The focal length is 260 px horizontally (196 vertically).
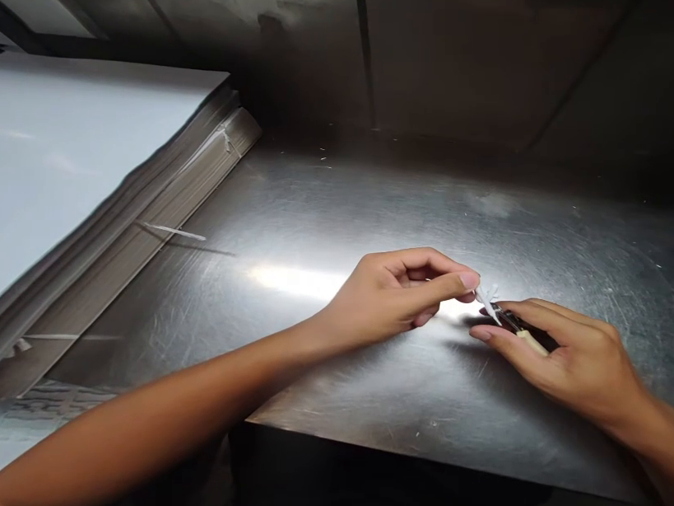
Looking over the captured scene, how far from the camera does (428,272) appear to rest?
22.0cm

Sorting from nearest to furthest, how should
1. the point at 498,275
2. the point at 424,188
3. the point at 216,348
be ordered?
the point at 498,275
the point at 216,348
the point at 424,188

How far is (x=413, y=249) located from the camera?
20.1cm

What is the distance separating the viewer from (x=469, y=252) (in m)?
0.298

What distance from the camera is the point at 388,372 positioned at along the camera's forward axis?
25.6 cm

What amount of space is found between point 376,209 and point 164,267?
10.85 inches

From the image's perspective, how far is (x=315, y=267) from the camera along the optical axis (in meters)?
0.329

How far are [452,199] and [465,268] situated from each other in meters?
0.207

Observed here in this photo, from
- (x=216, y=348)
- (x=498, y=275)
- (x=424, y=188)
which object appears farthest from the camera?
(x=424, y=188)

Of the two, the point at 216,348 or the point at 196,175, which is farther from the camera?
the point at 196,175

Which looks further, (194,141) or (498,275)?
(194,141)

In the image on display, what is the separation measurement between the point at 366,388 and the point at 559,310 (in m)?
0.203

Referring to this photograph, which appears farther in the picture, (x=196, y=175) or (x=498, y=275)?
(x=196, y=175)

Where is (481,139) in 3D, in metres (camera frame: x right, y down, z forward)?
(0.233, -0.246, 0.384)

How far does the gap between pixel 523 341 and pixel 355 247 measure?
0.716ft

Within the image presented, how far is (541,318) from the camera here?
173 mm

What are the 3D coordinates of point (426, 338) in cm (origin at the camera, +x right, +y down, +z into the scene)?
(9.4, 12.1, 26.3)

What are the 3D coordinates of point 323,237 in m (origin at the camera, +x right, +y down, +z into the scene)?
(-0.014, -0.027, 0.347)

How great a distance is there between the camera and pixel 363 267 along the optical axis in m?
0.207

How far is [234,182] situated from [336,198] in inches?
6.18

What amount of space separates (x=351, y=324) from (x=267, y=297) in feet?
0.529

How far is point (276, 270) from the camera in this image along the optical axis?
338 mm

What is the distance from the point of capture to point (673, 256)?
9.85 inches
